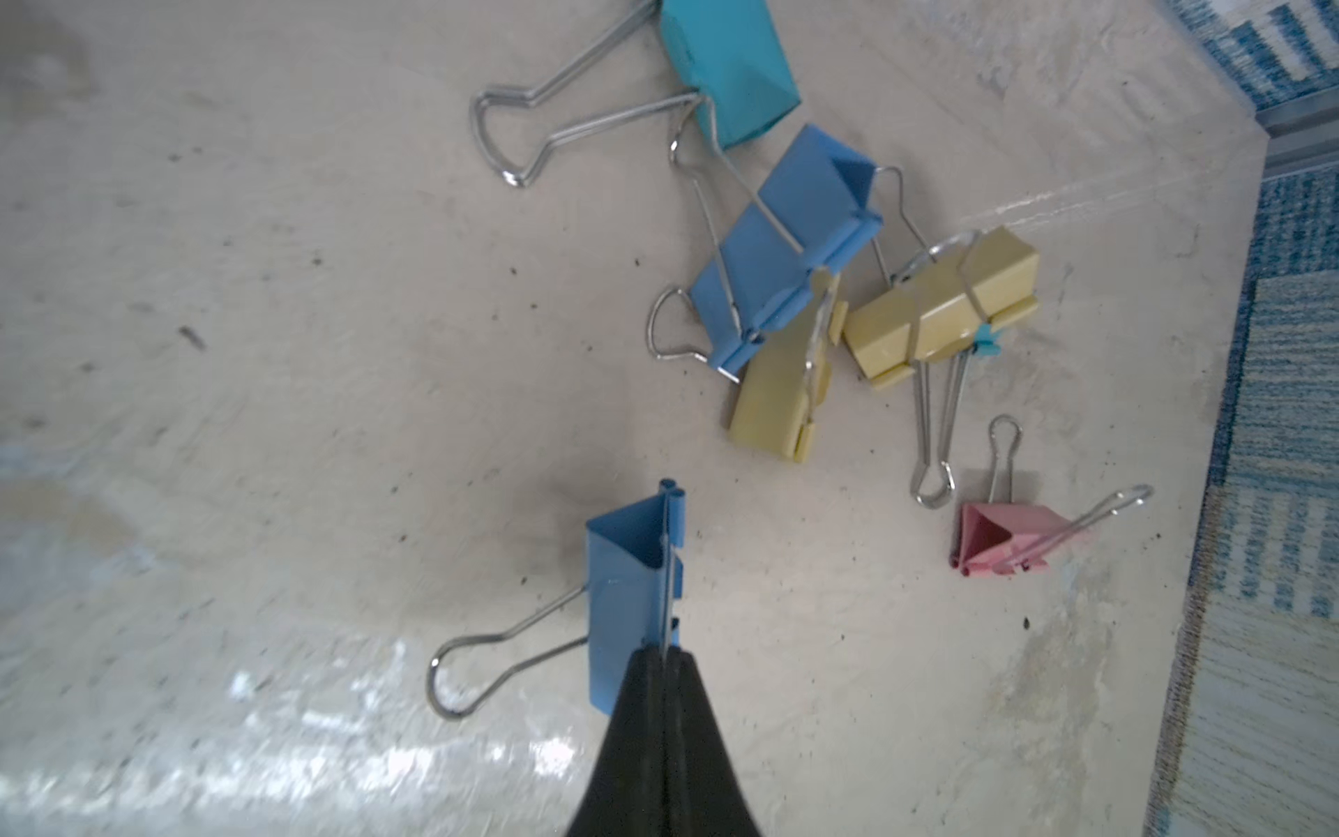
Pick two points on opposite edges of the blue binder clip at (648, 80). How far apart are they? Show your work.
Actual size ≈ 8.1 cm
Edges: (470, 114), (784, 55)
Size in the image = √((784 − 470)² + (114 − 55)²) = 319 px
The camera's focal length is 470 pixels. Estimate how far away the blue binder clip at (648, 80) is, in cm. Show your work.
Distance from the camera = focal length × actual size ÷ size in the image = 470 × 8.1 ÷ 319 = 11.9 cm
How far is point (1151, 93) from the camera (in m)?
0.226
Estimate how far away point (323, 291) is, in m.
0.104
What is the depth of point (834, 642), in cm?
17.0
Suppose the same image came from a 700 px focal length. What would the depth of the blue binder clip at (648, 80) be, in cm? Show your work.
Distance from the camera = focal length × actual size ÷ size in the image = 700 × 8.1 ÷ 319 = 17.8 cm
